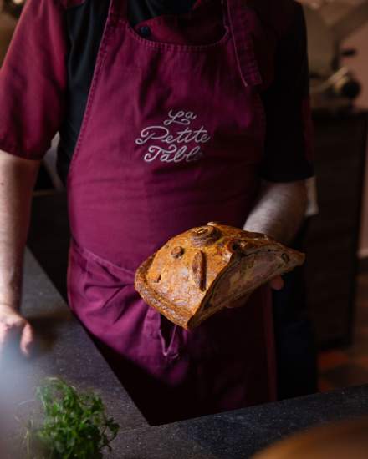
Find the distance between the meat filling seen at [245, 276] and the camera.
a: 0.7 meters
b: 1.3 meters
b
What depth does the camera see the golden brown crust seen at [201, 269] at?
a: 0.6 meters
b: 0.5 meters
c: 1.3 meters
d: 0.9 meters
c
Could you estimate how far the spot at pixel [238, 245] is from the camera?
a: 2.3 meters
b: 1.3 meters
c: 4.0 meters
b
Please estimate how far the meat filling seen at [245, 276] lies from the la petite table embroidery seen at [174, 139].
0.3 meters
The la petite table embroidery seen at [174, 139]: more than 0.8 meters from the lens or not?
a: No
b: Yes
b
